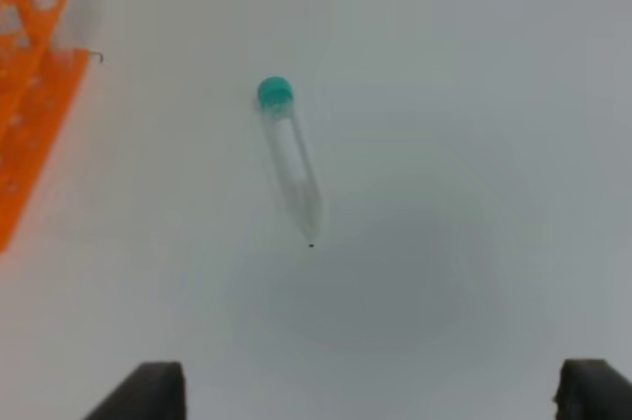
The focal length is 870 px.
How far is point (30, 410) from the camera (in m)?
0.405
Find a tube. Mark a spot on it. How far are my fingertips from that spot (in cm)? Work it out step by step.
Where the fingertips would meet: pixel (361, 416), depth ≈ 12.0 cm
Tube: pixel (290, 162), depth ≈ 50.9 cm
Ahead = object depth - fingertip depth = 50.9 - 12.0 = 38.9 cm
Right of the fingertips ≈ -3.3 cm
Down from the fingertips ≈ -5.2 cm
Straight-line distance = √(ahead² + right² + down²) = √(38.9² + (-3.3)² + (-5.2)²) = 39.4 cm
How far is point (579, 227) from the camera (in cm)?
46.9
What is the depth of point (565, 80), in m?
0.552
